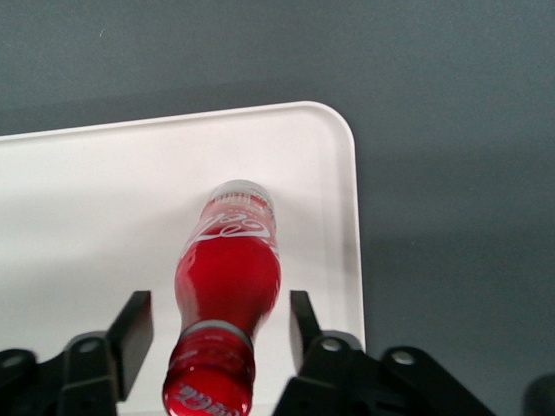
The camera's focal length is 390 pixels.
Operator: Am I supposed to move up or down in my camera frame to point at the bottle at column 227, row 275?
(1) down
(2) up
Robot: 2
